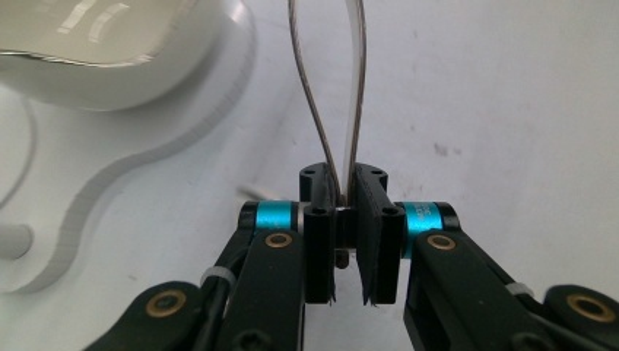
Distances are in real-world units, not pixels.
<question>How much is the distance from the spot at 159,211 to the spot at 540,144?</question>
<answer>Around 23.5 centimeters, point to point.</answer>
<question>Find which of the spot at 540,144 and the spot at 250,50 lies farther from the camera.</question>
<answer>Looks like the spot at 250,50.</answer>
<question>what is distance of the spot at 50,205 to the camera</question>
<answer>Maybe 19.3 centimeters.</answer>
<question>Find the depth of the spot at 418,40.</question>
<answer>That's 21.3 centimeters.</answer>
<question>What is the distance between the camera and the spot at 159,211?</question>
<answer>It's roughly 19.8 centimeters from the lens.</answer>
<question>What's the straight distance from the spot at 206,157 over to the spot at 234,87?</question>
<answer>~4.9 centimeters</answer>
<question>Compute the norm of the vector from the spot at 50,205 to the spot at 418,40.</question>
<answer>About 25.8 centimeters.</answer>
